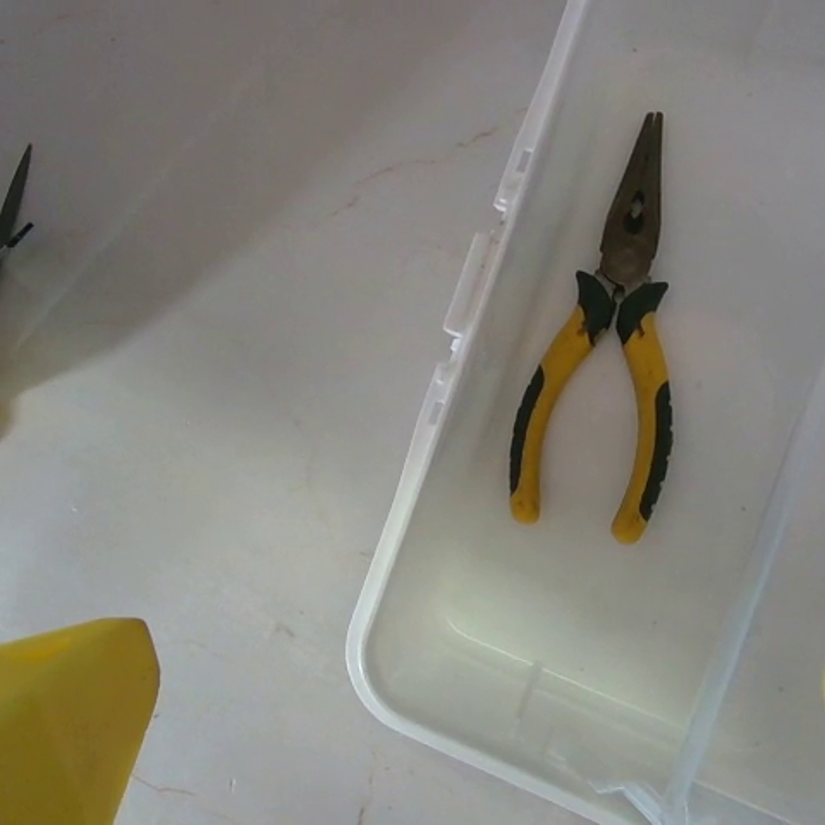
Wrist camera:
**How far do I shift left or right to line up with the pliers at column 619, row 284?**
right: 4.8 centimeters

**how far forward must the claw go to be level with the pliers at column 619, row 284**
about 17.8 centimeters

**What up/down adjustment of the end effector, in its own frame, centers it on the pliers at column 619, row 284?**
up: 0.2 centimeters

